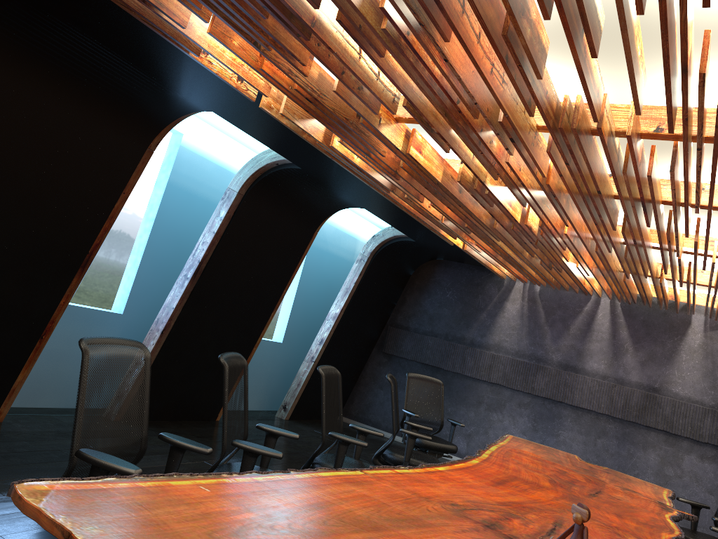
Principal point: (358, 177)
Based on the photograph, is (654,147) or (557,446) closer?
(654,147)

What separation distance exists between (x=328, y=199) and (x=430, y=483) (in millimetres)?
4407

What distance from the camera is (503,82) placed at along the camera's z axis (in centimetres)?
333

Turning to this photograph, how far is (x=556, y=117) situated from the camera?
3573 millimetres

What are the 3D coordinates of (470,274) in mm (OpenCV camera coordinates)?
(1881, 1650, 10406)

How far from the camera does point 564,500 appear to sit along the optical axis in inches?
165

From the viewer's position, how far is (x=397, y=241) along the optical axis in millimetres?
9509

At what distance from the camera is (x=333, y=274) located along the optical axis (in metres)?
10.9

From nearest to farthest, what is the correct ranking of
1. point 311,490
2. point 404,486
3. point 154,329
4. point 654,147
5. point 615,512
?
point 311,490 → point 404,486 → point 654,147 → point 615,512 → point 154,329

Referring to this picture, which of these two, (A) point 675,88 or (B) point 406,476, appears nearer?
(A) point 675,88

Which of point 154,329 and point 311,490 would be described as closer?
point 311,490

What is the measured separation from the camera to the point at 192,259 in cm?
675

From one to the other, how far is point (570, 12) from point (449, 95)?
3.45 ft

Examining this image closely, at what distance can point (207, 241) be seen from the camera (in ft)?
22.1

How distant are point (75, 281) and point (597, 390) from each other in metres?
7.26

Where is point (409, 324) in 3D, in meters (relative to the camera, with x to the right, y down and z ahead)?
(0.88, 2.54, 10.60)

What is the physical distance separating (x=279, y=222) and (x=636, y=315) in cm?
551

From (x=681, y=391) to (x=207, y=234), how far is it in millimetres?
6785

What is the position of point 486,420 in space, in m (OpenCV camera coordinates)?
(1.97, 3.76, 9.53)

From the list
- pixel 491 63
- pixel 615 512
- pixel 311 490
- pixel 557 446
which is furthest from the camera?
pixel 557 446

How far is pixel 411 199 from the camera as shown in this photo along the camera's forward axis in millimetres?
6231

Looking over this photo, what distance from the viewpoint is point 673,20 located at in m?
2.46

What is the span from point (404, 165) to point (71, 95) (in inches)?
106
